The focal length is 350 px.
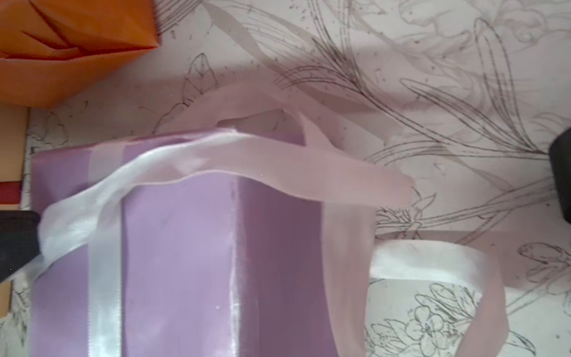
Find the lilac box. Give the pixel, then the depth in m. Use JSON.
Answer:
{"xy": [180, 301], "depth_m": 0.135}

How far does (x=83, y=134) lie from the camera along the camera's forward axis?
312mm

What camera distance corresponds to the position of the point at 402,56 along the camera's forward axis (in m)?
0.17

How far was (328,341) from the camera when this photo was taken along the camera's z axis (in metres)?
0.16

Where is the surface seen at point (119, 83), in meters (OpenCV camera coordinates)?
(-0.119, -0.065, 0.290)

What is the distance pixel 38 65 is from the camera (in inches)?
9.89

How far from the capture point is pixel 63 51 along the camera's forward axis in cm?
24.2

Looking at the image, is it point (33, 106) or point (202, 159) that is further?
point (33, 106)

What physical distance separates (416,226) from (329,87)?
0.08m

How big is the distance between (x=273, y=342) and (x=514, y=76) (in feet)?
0.48

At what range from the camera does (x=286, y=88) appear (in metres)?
0.21

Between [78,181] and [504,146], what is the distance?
18.6 cm

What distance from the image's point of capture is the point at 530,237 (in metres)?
0.13

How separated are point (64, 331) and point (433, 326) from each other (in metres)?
0.17

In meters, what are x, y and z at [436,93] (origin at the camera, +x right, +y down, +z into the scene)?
(0.074, -0.038, 0.159)

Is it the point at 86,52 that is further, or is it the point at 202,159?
the point at 86,52

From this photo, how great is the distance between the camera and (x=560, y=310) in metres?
0.13

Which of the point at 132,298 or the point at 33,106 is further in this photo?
the point at 33,106
